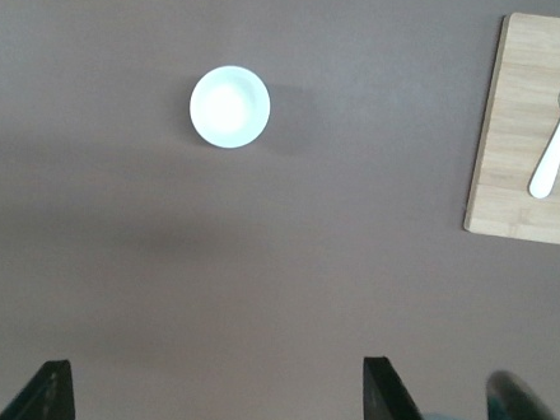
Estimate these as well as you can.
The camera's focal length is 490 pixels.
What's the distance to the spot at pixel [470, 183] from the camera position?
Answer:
roughly 56.6 centimetres
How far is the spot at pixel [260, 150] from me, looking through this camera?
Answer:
roughly 55.4 centimetres
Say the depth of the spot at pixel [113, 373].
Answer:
roughly 60.3 centimetres
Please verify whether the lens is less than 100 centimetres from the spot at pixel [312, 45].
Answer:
yes
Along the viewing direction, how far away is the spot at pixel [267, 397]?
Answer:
roughly 61.2 centimetres
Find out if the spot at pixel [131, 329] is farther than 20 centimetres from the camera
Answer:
yes
